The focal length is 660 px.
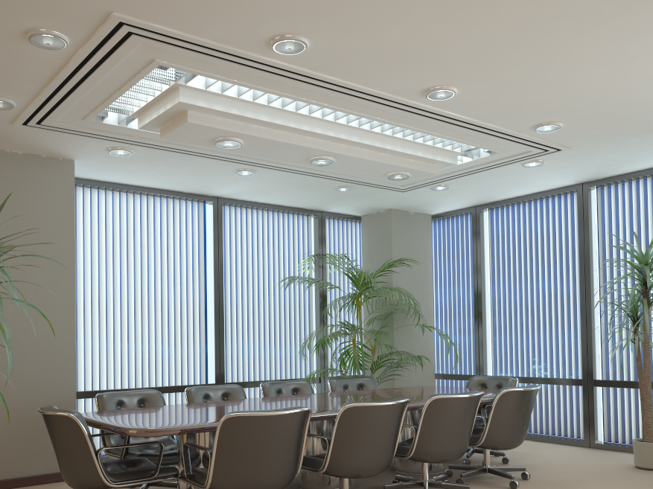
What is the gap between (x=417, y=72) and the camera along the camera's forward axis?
14.9 feet

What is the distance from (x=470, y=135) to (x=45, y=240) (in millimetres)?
3972

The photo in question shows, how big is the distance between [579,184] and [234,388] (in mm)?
4611

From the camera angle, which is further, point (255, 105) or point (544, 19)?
point (255, 105)

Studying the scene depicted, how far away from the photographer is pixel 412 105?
5108 mm

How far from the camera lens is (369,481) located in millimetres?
5719

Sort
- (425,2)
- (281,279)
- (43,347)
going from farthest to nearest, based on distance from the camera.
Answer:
(281,279) > (43,347) > (425,2)

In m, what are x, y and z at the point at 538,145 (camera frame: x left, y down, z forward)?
(-1.94, -0.89, 6.23)

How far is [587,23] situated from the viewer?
3.94m

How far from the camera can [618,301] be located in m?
7.47

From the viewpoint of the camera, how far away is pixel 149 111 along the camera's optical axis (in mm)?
5049

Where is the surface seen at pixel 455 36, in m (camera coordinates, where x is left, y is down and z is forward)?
(-0.75, -1.21, 4.05)

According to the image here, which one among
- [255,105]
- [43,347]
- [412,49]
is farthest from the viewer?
[43,347]

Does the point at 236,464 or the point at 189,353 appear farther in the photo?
the point at 189,353

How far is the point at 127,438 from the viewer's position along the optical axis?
4.73 m

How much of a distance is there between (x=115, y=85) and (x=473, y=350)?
609 cm

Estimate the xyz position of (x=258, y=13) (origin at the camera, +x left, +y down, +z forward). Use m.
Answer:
(0.37, -1.24, 3.70)

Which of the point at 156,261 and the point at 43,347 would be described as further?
the point at 156,261

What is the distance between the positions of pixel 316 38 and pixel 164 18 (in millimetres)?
873

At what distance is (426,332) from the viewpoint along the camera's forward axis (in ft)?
30.0

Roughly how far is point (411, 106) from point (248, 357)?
4246 millimetres

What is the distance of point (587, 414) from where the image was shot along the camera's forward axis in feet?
24.4

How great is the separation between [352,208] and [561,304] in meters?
2.92
